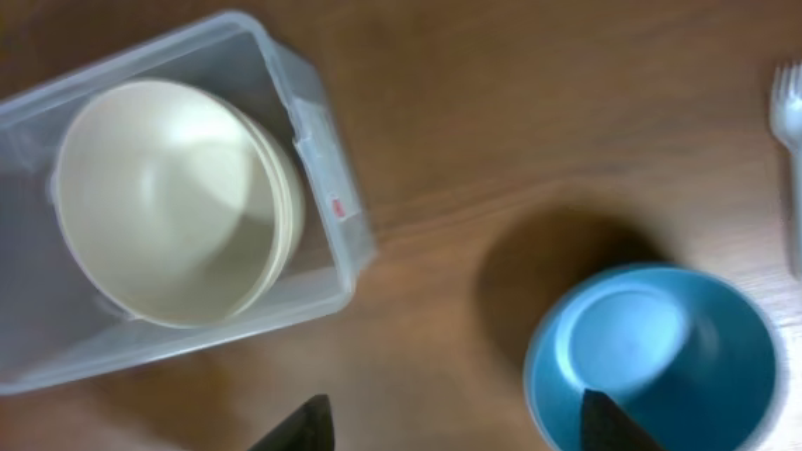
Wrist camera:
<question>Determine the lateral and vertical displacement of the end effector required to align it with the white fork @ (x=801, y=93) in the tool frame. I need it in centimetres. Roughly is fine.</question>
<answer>right by 25 centimetres and up by 4 centimetres</answer>
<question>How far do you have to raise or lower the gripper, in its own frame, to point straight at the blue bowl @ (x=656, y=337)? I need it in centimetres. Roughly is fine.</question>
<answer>down by 15 centimetres</answer>
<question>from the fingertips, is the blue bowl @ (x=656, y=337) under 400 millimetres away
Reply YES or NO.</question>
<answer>YES</answer>
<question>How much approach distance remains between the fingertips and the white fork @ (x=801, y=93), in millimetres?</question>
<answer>about 262 millimetres</answer>
